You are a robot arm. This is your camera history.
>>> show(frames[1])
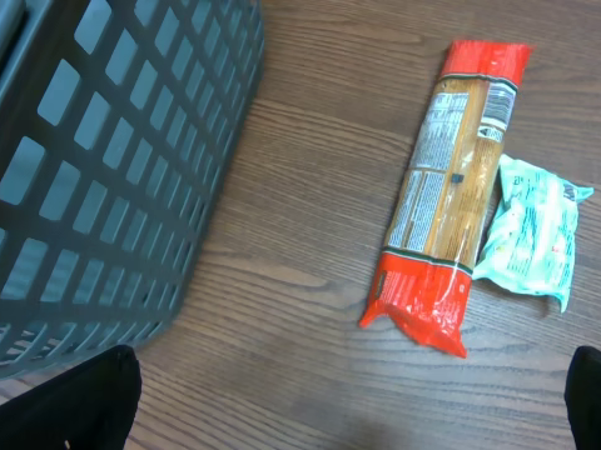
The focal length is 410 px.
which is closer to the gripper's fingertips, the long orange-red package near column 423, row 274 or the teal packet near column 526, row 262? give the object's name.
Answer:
The long orange-red package.
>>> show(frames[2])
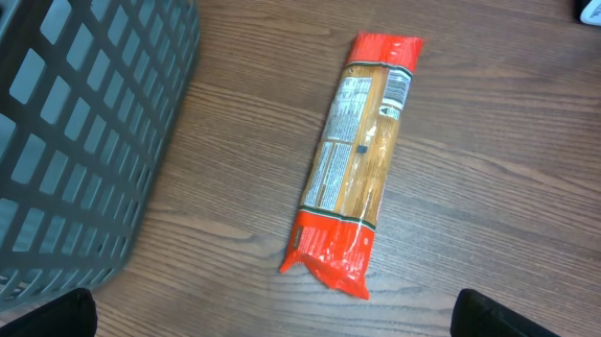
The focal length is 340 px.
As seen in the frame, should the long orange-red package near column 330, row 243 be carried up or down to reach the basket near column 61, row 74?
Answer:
Up.
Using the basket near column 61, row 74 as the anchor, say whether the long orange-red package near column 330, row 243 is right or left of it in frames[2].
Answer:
Right.
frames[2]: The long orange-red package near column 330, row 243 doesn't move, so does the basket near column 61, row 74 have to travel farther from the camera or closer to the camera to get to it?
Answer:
Farther.
